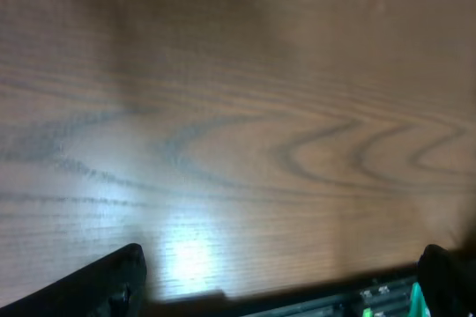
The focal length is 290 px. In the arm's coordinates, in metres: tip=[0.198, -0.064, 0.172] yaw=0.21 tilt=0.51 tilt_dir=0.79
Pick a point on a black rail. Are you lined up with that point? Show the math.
Black rail: pixel (367, 295)
Going straight down, the gripper lands at: (191, 161)
Error right in the picture ≈ 0.209 m
Error up in the picture ≈ -0.190 m
Picture right, in the arm's axes = (cos(yaw), sin(yaw)) = (cos(0.21), sin(0.21)) = (0.978, 0.208)
Picture up, in the arm's axes = (-sin(yaw), cos(yaw)) = (-0.208, 0.978)
Move = error right * picture right + error up * picture up = 0.209 * (0.978, 0.208) + (-0.190) * (-0.208, 0.978) = (0.244, -0.142) m
Target = tip + move = (0.198, -0.064) + (0.244, -0.142) = (0.442, -0.206) m
Length of the move = sqrt(0.244^2 + (-0.142)^2) = 0.282 m
Lined up (within 0.02 m)? 0.282 >= 0.02, so no
